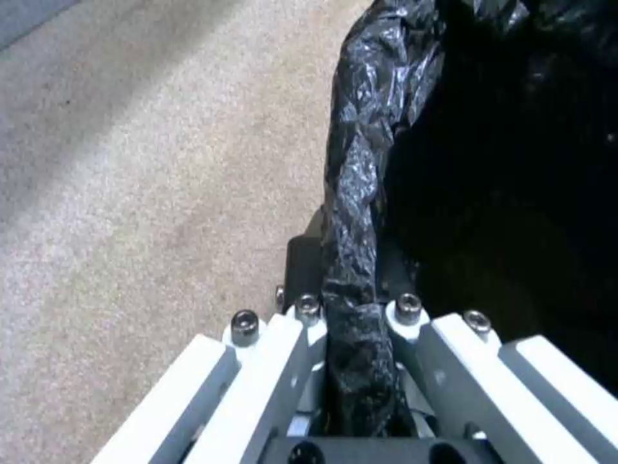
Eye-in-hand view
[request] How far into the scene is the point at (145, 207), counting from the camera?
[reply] 12.9 inches
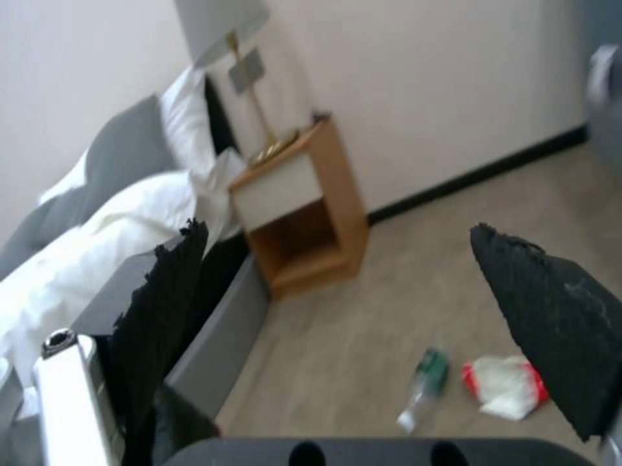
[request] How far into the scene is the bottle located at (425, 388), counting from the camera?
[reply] 26.6 inches
